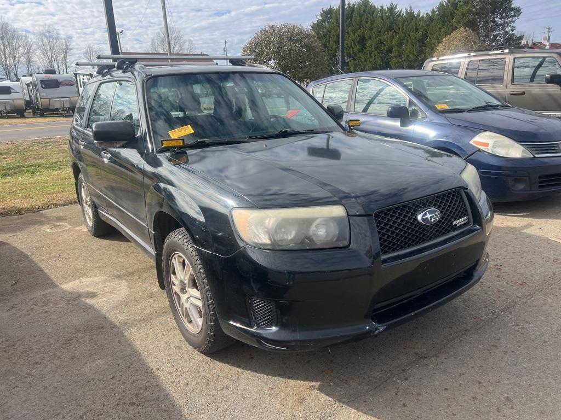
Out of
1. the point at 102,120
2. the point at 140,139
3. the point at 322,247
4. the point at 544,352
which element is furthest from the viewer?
the point at 102,120

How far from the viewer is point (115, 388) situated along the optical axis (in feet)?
8.20

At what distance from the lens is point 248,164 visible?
8.71ft

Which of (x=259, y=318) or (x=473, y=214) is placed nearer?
(x=259, y=318)

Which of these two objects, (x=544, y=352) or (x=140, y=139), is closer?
(x=544, y=352)

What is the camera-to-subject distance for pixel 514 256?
3.93m

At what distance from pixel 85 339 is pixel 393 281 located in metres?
2.07

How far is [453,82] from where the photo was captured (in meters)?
6.20

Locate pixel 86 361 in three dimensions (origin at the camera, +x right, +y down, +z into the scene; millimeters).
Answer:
(-1184, 923, 2756)

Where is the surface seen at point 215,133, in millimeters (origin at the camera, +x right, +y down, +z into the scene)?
(-462, -544, 3193)

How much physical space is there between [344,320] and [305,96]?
236 cm

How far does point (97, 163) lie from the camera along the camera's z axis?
412 centimetres

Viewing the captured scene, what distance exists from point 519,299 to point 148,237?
8.72ft

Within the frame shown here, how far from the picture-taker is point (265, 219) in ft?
7.09

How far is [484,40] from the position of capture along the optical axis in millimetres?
38000

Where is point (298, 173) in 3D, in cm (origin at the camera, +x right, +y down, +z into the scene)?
(10, -20, 248)

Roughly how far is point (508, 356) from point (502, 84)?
6.87m

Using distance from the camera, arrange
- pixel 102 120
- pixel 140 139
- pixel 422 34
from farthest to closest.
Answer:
pixel 422 34 > pixel 102 120 > pixel 140 139

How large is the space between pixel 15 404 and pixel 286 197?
5.96 ft

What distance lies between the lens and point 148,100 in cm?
327

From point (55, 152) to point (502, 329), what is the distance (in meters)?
11.3

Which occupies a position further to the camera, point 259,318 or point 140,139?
point 140,139

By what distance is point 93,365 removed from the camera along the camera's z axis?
2713 millimetres
